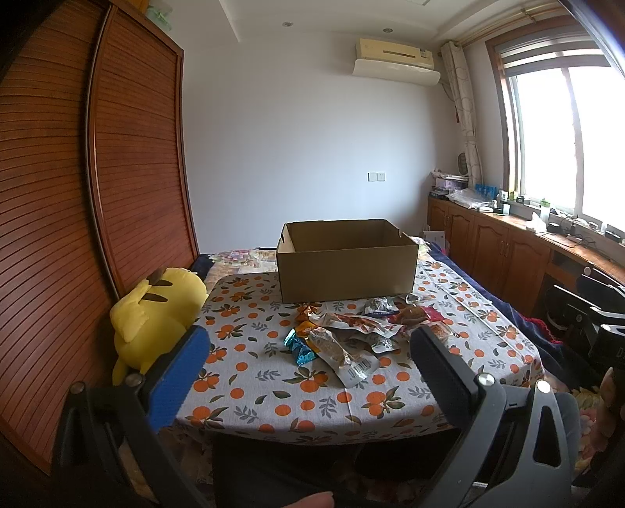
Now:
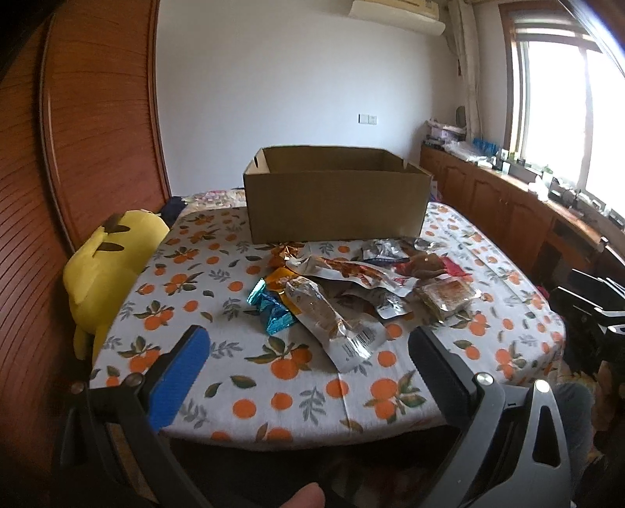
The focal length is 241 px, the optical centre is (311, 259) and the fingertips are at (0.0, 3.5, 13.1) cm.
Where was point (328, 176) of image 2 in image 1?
[338, 254]
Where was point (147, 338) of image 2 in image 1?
[208, 369]
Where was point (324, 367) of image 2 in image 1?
[336, 385]
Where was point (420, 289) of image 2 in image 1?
[405, 332]
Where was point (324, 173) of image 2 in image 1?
[335, 251]
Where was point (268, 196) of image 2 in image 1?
[295, 269]
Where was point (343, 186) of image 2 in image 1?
[349, 260]
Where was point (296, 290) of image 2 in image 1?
[316, 336]
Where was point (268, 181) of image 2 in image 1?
[294, 258]
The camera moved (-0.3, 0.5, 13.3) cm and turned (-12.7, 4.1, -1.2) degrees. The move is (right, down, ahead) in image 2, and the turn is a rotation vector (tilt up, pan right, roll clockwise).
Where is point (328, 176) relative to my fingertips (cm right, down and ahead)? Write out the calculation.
Same point in image 1: (338, 254)
Lens distortion: too large to triangulate
Depth by eye: about 33.5 cm
Right of the camera: about 2.5 cm
Down from the camera: about -12.0 cm
Offset = (right, down, depth) - fingertips = (2.5, -12.0, 33.5) - (0.0, 3.5, 13.1) = (2.5, -15.5, 20.4) cm
Between the fingers? no
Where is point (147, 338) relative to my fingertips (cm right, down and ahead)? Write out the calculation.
Same point in image 1: (208, 369)
Lens distortion: too large to triangulate
Depth by eye: about 22.7 cm
Right of the camera: about -19.6 cm
Down from the camera: about 9.5 cm
Offset = (right, down, depth) - fingertips = (-19.6, 9.5, 22.7) - (0.0, 3.5, 13.1) = (-19.6, 6.0, 9.6) cm
Between the fingers? no
